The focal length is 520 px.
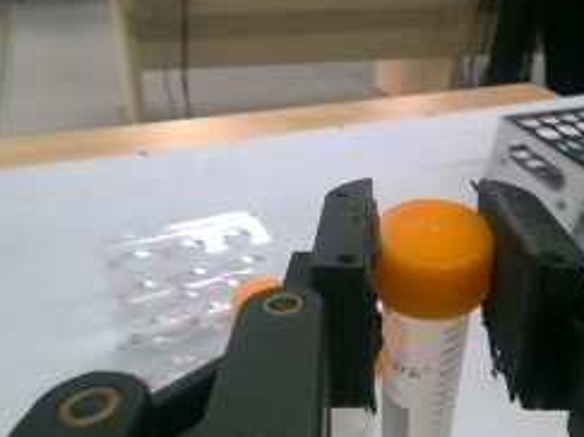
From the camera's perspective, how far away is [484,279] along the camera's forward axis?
0.091m

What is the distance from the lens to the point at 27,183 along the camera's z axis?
0.444 m

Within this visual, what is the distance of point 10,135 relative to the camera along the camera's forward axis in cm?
197.4

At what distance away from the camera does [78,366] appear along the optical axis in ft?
0.980

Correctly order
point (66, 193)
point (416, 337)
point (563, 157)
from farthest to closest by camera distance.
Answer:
point (66, 193)
point (563, 157)
point (416, 337)

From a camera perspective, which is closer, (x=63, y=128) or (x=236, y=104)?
(x=63, y=128)

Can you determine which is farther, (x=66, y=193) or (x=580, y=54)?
(x=580, y=54)

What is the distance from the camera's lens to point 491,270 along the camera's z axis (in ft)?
0.305

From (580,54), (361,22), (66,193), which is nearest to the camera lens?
(66,193)

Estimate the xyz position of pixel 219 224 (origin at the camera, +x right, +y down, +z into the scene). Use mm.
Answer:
(-37, 3, 288)

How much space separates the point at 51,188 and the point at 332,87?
216.4cm

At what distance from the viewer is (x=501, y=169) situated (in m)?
0.434

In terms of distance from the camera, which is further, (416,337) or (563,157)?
(563,157)

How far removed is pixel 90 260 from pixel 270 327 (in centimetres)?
32.9

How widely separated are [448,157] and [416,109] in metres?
0.166

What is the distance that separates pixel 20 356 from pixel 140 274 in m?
0.102

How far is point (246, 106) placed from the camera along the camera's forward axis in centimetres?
224.2

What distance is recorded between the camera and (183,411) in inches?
2.72

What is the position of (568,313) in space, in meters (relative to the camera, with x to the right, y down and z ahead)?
(0.041, 0.014, 0.072)

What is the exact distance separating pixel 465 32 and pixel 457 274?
1.987 m

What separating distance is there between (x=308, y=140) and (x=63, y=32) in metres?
2.897

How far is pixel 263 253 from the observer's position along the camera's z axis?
0.271 m

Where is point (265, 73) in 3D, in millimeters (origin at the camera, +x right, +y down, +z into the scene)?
(-117, -708, 2584)
